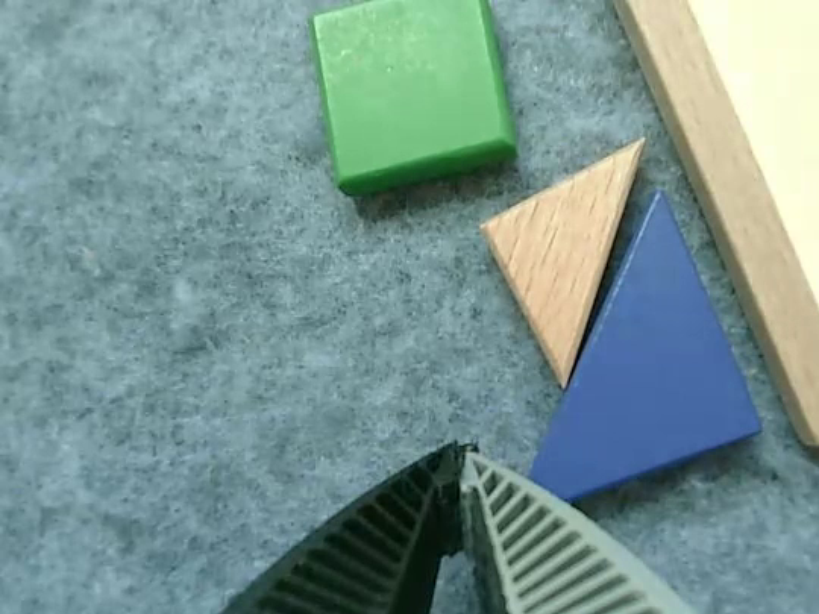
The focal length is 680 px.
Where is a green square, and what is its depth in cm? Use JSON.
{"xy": [411, 90], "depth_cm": 12.9}
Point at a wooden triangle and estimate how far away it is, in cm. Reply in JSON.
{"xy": [564, 266], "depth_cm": 12.4}
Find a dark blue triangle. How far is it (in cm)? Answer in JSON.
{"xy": [651, 373], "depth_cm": 12.0}
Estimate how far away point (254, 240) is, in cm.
14.0
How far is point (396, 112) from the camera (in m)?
0.129
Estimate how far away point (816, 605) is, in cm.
12.3
